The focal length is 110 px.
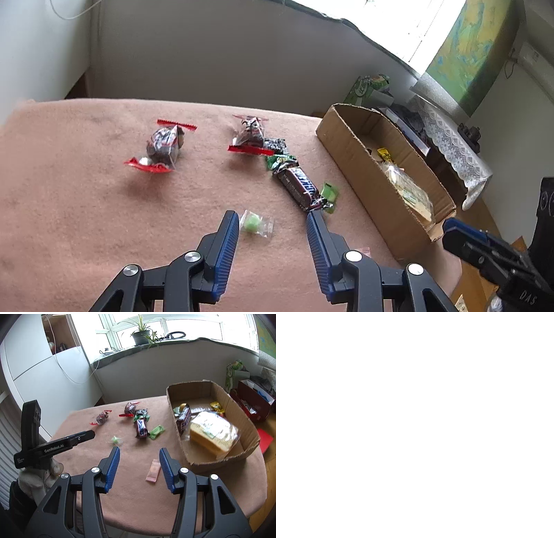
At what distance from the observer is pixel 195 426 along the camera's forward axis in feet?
0.668

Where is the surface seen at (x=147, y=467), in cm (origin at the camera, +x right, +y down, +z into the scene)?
(1.9, 9.4, 21.0)

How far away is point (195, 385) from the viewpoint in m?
0.296

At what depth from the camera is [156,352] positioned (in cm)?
61.3

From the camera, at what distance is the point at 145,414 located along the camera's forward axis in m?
0.333

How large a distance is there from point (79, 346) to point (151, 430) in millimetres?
873

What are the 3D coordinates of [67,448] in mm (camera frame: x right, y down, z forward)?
(-110, 41, 136)

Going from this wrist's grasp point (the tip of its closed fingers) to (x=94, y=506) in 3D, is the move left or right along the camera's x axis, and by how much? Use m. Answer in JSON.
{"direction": "left", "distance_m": 0.025}

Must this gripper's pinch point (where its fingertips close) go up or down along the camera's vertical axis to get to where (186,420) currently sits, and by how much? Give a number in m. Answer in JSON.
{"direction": "up", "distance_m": 0.043}

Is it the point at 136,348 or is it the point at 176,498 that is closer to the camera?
the point at 176,498

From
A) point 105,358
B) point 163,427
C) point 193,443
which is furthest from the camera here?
point 105,358

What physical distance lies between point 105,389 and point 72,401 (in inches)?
14.17

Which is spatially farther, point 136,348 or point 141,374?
point 141,374

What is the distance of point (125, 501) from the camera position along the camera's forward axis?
0.539 ft

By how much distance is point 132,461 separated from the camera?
230mm

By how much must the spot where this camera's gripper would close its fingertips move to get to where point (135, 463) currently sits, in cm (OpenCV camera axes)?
(-0.7, 5.4, 9.5)

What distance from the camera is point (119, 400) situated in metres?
0.958

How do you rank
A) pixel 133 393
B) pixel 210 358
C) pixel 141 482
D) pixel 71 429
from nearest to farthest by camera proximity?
pixel 141 482 < pixel 71 429 < pixel 210 358 < pixel 133 393

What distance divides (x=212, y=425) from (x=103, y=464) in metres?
0.215

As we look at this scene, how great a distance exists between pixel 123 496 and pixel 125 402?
1.151 feet

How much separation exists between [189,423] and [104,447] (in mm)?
239

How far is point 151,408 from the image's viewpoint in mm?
356

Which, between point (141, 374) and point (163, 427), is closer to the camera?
point (163, 427)

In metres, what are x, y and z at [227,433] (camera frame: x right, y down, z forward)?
(0.180, 0.020, 0.159)

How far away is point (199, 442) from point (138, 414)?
0.206 m

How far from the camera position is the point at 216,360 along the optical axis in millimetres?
529

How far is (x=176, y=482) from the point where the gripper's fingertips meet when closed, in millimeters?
68
